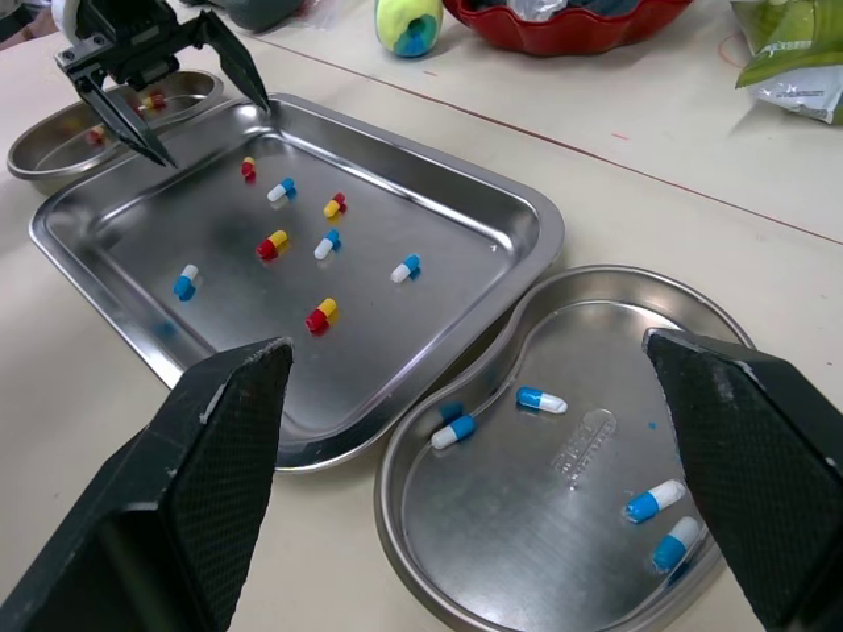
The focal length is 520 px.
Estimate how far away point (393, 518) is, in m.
0.181
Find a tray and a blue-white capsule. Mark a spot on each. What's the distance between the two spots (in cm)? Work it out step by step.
Tray: pixel (121, 231), depth ≈ 35.3 cm
Blue-white capsule: pixel (411, 263), depth ≈ 29.2 cm
Gap in the image plane ≈ 20.4 cm
Depth gap = 35.3 - 29.2 = 6.1 cm
Straight-line distance = √(gap in the image plane² + depth gap²) = √(20.4² + 6.1²) = 21.3 cm
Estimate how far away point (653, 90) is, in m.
0.396
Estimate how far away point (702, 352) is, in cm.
8.2
